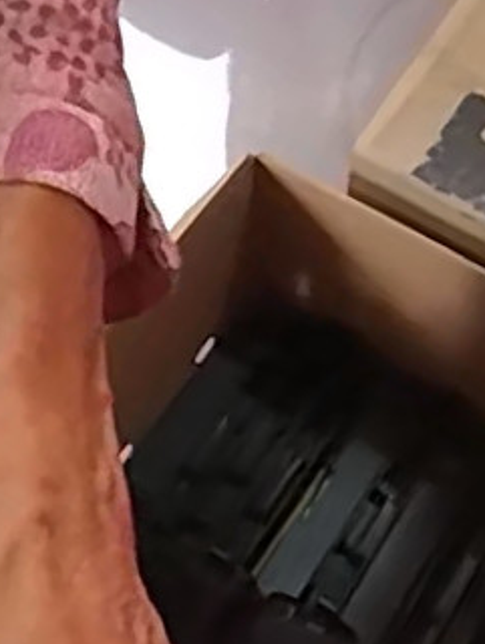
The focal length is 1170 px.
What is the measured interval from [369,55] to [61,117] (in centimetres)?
83.0

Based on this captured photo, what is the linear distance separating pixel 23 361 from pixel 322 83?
0.871m

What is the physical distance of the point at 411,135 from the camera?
695mm

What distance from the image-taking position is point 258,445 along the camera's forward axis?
0.821 metres

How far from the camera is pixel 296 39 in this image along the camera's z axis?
1.087 metres

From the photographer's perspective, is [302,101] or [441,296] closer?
[441,296]

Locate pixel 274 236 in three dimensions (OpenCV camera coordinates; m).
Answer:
(0.021, -0.055, 0.746)

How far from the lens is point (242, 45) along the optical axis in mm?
1085

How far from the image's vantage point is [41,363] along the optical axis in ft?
0.785

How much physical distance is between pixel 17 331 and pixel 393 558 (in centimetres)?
59.7

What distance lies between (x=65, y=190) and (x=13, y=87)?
1.11 inches

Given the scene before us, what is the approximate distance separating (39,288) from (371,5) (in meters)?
0.908

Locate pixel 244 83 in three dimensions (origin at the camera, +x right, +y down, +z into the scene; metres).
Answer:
(0.002, -0.220, 1.071)

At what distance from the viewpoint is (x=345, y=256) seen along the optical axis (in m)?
0.731

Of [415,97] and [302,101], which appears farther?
[302,101]

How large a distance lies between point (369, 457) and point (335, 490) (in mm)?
33

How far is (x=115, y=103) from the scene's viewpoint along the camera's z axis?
0.976 ft

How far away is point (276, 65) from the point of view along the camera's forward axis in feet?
3.544

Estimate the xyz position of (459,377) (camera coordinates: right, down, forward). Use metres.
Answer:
(0.144, 0.037, 0.770)

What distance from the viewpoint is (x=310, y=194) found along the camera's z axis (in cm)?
69.9
